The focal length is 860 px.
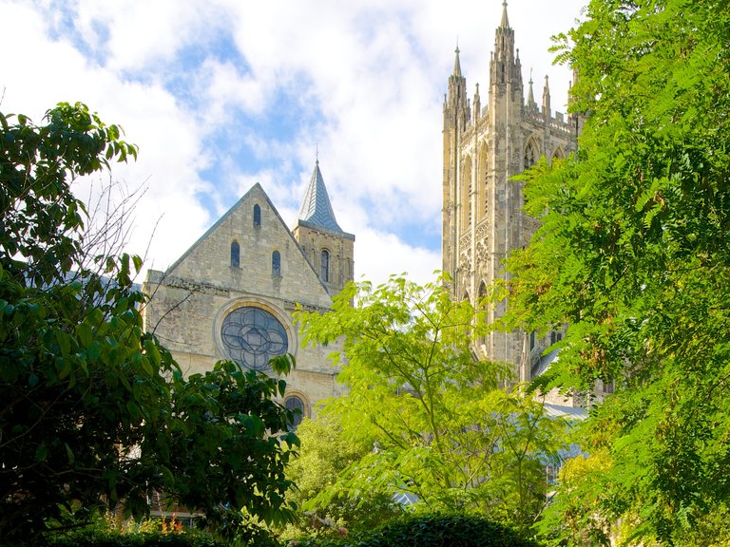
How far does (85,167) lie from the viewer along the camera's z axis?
7.78 meters

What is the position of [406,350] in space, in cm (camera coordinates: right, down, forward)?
(63, 117, 1296)

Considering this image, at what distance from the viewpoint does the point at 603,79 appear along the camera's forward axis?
25.9 feet

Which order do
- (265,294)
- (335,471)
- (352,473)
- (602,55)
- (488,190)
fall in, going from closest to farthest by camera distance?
(602,55)
(352,473)
(335,471)
(265,294)
(488,190)

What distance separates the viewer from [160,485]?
6914mm

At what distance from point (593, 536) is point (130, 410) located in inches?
183

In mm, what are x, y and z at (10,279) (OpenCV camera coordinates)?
(-2518, 44, 6209)

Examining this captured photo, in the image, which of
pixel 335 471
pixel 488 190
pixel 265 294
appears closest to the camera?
pixel 335 471

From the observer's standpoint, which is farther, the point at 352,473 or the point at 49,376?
the point at 352,473

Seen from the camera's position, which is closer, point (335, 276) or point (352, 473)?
point (352, 473)

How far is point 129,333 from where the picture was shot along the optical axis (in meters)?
5.87

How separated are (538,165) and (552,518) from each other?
3.42 meters

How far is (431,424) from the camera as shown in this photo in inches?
514

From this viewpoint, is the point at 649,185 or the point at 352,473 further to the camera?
the point at 352,473

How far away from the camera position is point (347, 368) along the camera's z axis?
44.0ft

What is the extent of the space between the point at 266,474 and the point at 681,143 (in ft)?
13.9

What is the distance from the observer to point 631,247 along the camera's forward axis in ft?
20.5

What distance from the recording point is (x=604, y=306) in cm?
697

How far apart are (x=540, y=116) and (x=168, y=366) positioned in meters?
52.9

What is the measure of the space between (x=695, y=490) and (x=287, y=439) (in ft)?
10.4

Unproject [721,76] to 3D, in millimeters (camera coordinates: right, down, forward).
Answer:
(2588, -1431, 6100)

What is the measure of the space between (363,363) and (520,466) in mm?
2767

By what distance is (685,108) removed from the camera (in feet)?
20.6
